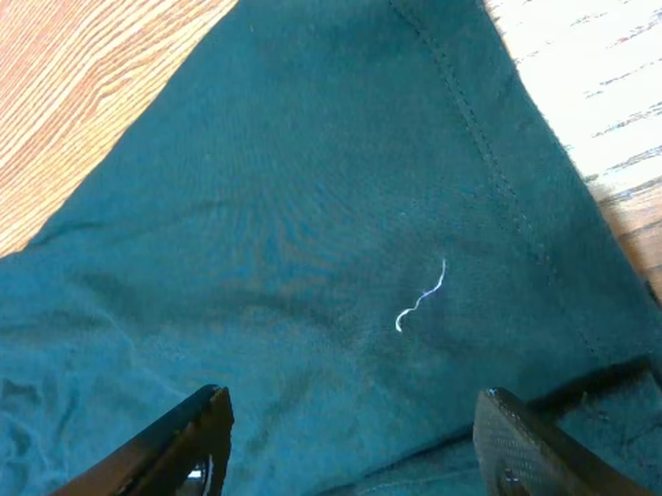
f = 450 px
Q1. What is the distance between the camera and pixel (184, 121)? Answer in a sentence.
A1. Pixel (184, 121) sits 21.1 cm from the camera.

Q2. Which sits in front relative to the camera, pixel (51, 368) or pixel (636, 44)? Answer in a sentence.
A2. Depth-wise, of pixel (51, 368) and pixel (636, 44), the nearer is pixel (636, 44).

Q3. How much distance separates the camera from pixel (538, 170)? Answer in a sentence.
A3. Judging by eye, pixel (538, 170) is 13.4 cm from the camera.

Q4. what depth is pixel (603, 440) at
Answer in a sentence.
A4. From the viewpoint of this photo, pixel (603, 440) is 13.2 cm away.

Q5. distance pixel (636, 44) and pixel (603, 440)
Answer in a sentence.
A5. The distance separating pixel (636, 44) and pixel (603, 440) is roughly 11.6 cm.

